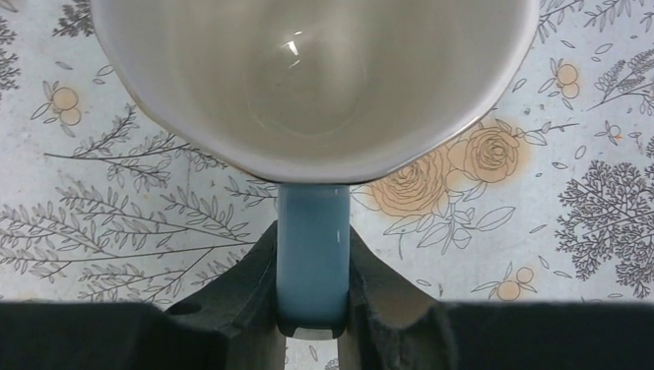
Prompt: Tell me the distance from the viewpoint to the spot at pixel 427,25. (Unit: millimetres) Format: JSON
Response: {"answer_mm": 102}

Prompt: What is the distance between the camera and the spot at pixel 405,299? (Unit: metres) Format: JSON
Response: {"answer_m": 0.080}

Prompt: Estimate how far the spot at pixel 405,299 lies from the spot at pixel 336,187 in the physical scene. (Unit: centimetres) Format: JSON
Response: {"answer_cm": 2.8}

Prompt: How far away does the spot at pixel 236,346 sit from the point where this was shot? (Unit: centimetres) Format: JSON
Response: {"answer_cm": 6.5}

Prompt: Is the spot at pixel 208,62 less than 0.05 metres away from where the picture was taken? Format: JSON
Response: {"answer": false}

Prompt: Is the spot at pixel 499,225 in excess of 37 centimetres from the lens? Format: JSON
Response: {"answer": false}

